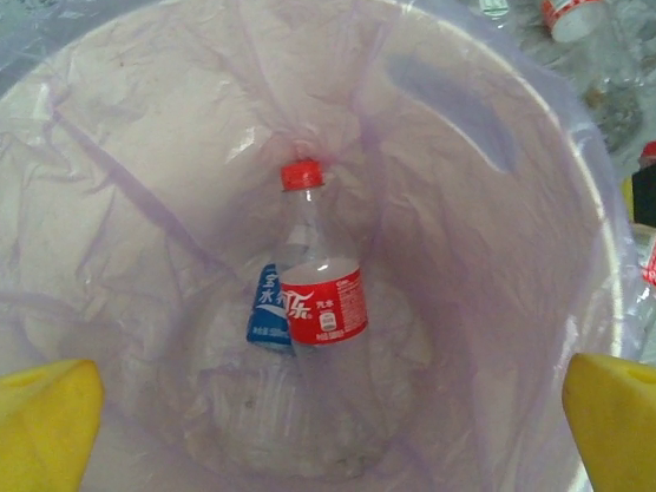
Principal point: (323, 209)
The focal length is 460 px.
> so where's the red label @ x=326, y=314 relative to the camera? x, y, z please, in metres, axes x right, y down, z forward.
(0.002, 0.074, 0.327)
